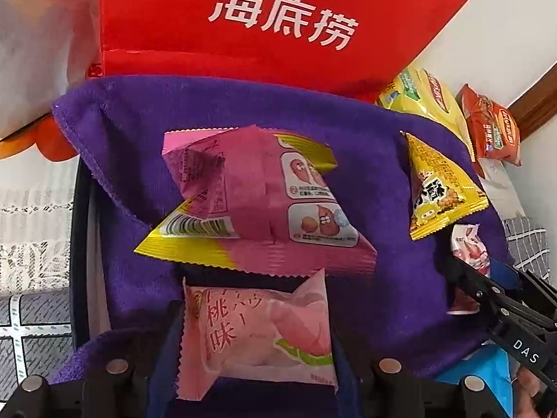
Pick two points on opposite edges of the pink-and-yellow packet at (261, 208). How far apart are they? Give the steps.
Physical size ≈ 6.2 cm
Opposite edges: (252, 273), (273, 129)
Size in the image = √((273 − 252)² + (273 − 129)²) = 146 px
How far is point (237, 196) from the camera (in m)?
0.114
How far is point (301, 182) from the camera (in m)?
0.115
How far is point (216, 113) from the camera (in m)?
0.189
